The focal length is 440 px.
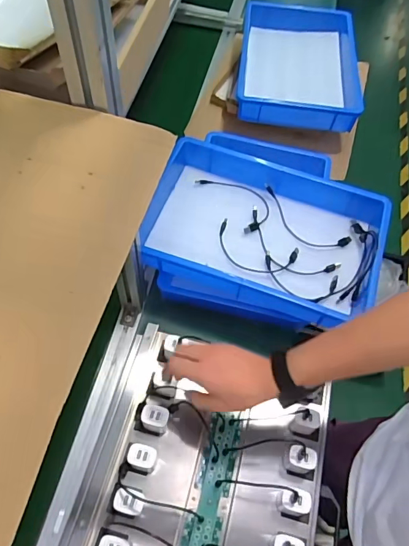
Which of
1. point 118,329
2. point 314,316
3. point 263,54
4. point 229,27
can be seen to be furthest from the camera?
point 229,27

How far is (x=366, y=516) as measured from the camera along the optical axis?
1.801 feet

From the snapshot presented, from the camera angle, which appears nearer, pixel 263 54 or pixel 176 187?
pixel 176 187

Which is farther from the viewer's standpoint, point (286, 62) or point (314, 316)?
point (286, 62)

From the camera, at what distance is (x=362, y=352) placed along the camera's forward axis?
50.0 centimetres

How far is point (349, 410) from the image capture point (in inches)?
36.23

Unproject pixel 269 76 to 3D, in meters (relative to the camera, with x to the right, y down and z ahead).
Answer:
(0.189, -0.569, 1.277)

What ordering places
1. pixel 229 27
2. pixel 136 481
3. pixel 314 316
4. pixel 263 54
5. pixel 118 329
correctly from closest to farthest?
pixel 136 481, pixel 314 316, pixel 118 329, pixel 263 54, pixel 229 27

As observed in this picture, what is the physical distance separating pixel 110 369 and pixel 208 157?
0.460 m

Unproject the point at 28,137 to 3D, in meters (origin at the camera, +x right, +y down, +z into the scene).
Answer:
(-0.169, -0.130, 0.422)

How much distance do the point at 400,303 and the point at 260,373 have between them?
0.188 metres

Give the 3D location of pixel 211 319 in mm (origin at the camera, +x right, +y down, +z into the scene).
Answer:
(13, 91, 855)

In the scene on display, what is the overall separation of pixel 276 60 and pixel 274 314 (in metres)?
0.810

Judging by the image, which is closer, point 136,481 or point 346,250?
point 136,481

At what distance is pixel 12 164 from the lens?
0.409 meters

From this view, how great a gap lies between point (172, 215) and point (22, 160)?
462mm

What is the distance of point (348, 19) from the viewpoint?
120.9 cm

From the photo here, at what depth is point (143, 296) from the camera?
2.753 ft

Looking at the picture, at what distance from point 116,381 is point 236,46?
1.098 meters

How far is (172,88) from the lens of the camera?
5.072 feet

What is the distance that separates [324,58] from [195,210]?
71.8cm

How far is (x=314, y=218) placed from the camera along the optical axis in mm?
886

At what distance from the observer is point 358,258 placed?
32.91 inches
